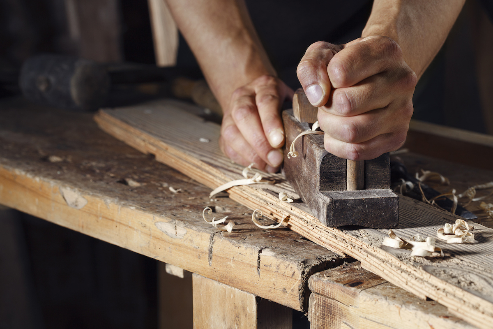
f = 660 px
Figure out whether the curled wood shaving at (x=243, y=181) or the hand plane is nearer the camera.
hand plane
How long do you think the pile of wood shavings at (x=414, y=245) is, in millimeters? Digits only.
52
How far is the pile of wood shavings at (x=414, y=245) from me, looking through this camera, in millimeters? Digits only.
578
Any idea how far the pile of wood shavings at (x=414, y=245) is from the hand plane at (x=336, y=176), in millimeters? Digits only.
96
